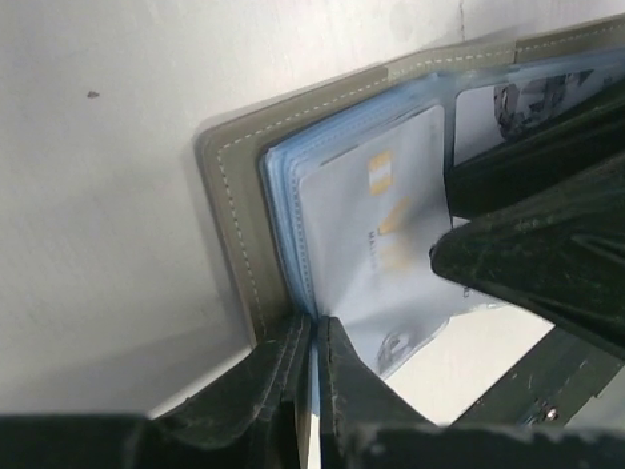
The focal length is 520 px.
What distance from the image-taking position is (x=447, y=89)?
0.15 meters

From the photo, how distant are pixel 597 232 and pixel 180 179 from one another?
0.10m

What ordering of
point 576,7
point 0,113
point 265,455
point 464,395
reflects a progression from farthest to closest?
point 464,395, point 576,7, point 0,113, point 265,455

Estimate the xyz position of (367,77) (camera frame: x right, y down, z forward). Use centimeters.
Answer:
(1.5, -4.1, 14.1)

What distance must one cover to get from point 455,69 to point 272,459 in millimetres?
127

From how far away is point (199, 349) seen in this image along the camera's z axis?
0.460ft

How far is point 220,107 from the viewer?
0.390 feet

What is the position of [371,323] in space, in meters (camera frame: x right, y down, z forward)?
(0.018, 0.028, 0.162)

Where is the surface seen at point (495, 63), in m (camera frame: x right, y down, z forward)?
(0.057, -0.054, 0.165)

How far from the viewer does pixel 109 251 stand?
115mm

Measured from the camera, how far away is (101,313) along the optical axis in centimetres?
11.9

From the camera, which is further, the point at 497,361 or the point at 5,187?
the point at 497,361

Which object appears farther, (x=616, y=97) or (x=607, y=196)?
(x=616, y=97)

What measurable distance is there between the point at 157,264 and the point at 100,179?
0.03 metres

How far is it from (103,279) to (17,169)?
0.03 metres

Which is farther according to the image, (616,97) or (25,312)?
(616,97)

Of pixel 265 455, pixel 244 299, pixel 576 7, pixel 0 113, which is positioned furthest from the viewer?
pixel 576 7

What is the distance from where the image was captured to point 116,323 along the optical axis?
122mm

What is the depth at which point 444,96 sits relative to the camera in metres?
0.15

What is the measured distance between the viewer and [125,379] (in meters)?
0.13

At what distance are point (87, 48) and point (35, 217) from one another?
3.4cm

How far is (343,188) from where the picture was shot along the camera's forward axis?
0.13 m
